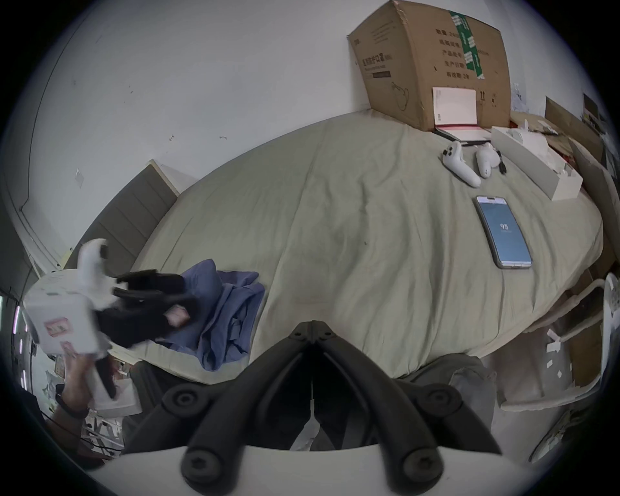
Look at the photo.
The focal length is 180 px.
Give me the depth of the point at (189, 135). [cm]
88.8 cm.
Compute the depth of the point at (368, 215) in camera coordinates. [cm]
29.4 cm.
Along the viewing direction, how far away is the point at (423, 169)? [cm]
32.9 cm.
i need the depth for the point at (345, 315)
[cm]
20.5 cm.
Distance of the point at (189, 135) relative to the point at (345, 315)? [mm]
1354 mm.
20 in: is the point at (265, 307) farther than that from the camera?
Nope.
